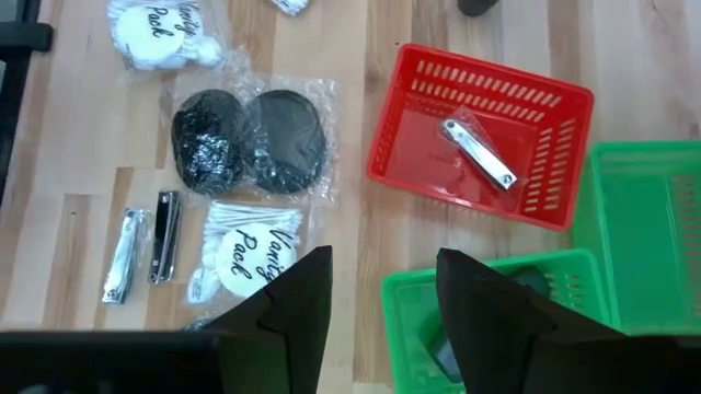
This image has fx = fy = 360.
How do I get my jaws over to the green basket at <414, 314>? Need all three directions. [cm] right 4.1 centimetres, then down 13.8 centimetres, then forward 14.7 centimetres
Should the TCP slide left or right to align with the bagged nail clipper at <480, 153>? right
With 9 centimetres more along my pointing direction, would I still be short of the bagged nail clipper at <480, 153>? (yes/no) yes
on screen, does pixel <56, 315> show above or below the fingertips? below
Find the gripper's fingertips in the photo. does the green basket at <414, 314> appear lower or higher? lower
